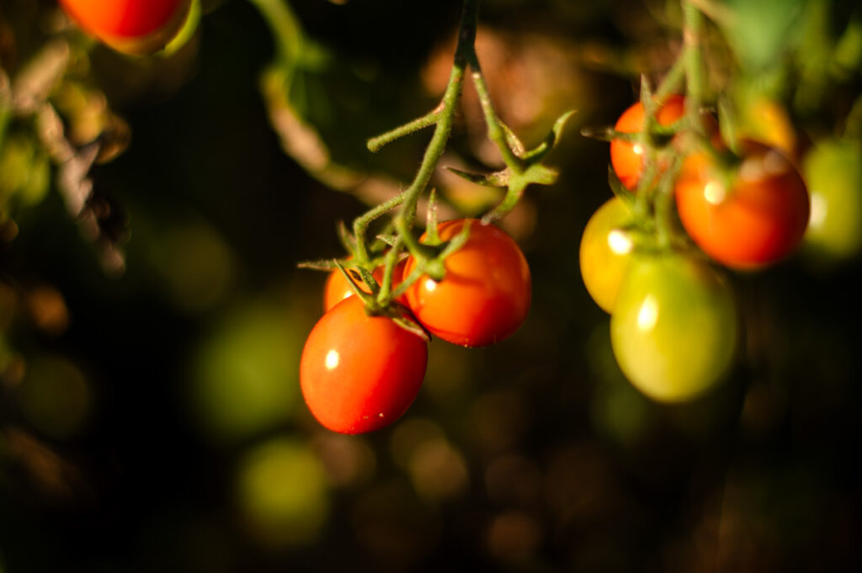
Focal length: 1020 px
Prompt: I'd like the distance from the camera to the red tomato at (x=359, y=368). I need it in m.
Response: 0.233

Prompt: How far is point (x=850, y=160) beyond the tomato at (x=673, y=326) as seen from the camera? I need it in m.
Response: 0.079

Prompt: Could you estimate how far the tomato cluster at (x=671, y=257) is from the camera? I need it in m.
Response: 0.242

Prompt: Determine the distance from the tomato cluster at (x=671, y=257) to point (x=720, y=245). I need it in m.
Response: 0.013

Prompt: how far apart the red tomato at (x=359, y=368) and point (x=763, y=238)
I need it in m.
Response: 0.096

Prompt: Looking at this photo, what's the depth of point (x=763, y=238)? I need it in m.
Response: 0.230

